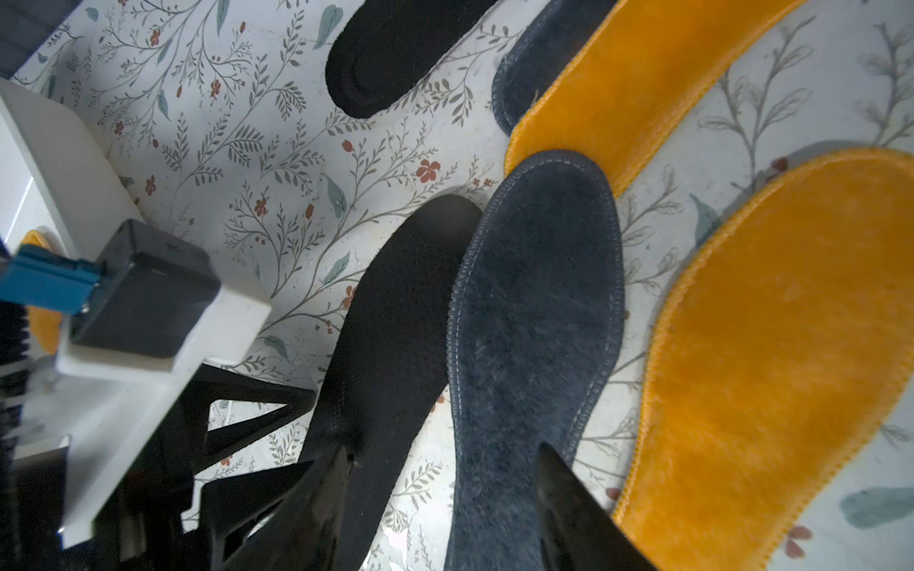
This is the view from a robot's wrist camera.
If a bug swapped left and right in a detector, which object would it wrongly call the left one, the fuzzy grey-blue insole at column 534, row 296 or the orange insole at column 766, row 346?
the orange insole
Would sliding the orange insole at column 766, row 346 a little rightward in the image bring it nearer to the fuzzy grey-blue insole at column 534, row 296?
no
